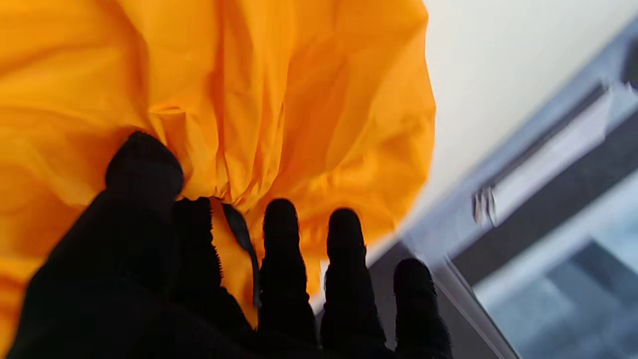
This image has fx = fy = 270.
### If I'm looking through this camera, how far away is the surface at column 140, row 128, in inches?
4.1 in.

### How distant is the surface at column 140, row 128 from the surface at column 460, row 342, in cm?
47.9 cm.

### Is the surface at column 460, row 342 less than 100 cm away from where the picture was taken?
Yep.

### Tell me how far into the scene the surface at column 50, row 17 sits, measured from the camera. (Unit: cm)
8.4 cm.

